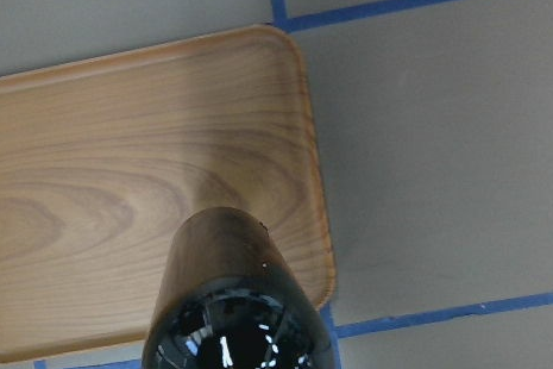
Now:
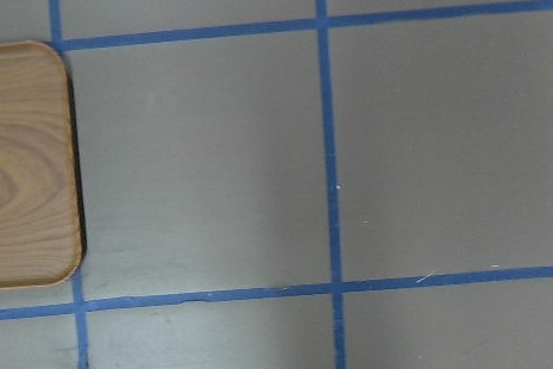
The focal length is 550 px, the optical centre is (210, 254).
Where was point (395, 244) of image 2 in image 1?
out of view
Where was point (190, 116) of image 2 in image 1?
[454, 96]
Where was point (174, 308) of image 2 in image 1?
[441, 326]
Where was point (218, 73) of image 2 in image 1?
[487, 39]
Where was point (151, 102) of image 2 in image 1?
[405, 85]
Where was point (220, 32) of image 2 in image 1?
out of view
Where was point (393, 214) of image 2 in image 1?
out of view
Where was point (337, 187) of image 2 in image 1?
out of view
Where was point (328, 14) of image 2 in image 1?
out of view
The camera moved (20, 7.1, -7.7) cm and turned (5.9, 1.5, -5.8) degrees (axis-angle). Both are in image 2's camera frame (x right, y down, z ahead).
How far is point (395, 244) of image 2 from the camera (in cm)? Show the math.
Same point in image 1: out of view, so can't triangulate
Depth by eye ≈ 50.8 cm
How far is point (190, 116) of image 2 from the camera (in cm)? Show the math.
Same point in image 1: (454, 96)
Lens distortion: small
With the camera's turn undone = (454, 96) rotated by (-5.9, -1.5, 5.8) degrees = (443, 181)
Shift in x = 443 - 190 = 253 px
Pixels from centre = 443 - 210 = 233 px
Depth = (focal length × move right - pixels from centre × move ahead) / shift = (550 × 20 - 233 × (-7.7)) / 253 = (11000 - (-1794.1)) / 253 = 12794.1 / 253 = 50.6 cm
